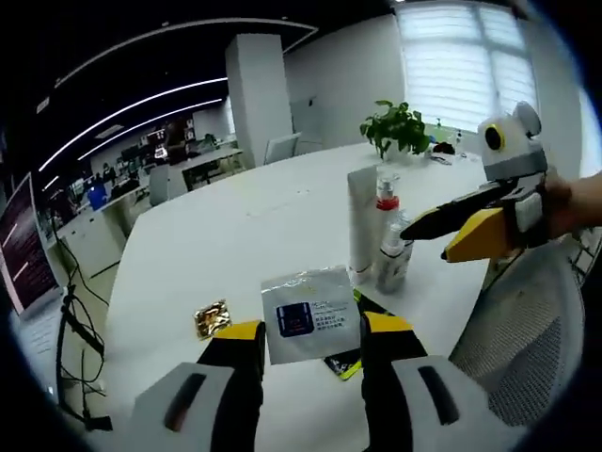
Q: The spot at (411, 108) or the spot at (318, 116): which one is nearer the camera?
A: the spot at (411, 108)
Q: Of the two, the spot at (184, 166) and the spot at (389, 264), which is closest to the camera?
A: the spot at (389, 264)
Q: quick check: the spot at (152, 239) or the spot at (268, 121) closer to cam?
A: the spot at (152, 239)
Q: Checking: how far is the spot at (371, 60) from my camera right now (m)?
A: 1.88m
